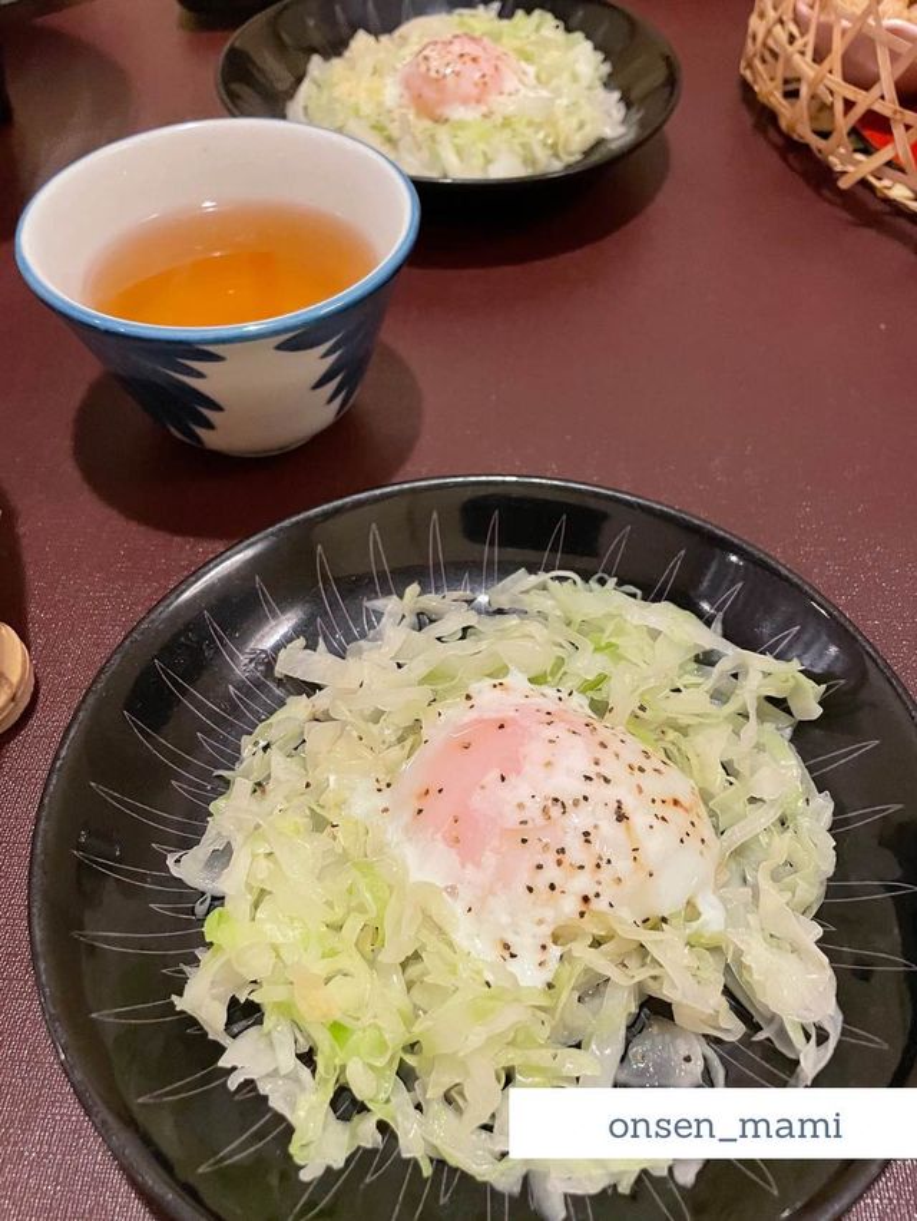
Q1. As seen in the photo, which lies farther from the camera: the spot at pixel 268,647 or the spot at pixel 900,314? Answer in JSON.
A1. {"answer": "spot at pixel 900,314"}

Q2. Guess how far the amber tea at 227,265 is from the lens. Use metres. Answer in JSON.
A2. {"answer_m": 0.390}

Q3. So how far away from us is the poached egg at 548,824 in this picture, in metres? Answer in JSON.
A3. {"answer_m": 0.293}

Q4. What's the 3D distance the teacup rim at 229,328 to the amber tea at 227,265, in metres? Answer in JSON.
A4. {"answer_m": 0.067}

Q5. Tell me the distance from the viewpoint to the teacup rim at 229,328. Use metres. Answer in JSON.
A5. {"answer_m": 0.330}

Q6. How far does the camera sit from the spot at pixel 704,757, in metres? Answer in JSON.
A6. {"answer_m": 0.314}

